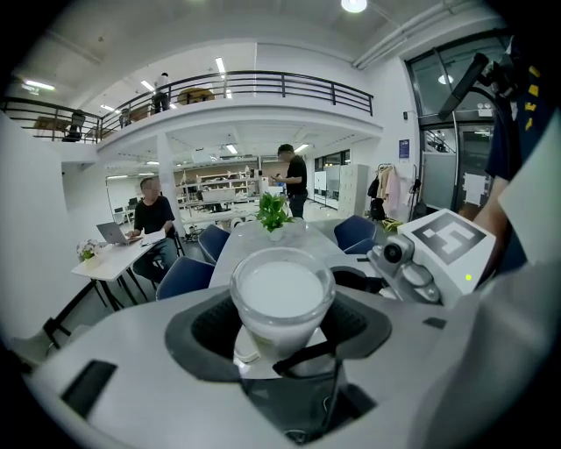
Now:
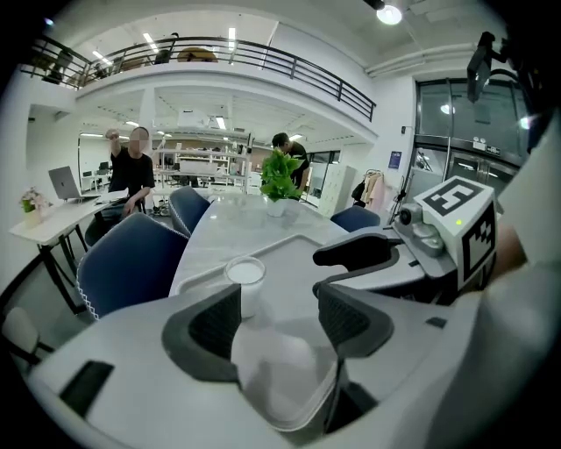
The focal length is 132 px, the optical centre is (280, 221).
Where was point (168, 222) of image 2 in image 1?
[199, 250]
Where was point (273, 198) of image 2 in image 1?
[271, 229]
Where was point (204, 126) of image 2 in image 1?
[217, 159]
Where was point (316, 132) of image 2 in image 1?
[322, 138]
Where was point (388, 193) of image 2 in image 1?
[404, 185]
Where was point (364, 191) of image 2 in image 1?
[379, 187]
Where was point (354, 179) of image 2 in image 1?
[368, 176]
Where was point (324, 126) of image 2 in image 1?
[328, 131]
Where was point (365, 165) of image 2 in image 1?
[377, 159]
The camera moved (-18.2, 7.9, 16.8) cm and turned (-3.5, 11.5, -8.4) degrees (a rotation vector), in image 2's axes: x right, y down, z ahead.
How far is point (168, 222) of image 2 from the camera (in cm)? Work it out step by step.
Same point in image 1: (199, 250)
Lens distortion: too large to triangulate
Depth: about 188.0 cm
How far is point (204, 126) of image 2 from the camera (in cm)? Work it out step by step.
Same point in image 1: (217, 159)
Lens distortion: too large to triangulate
Depth: about 200.0 cm
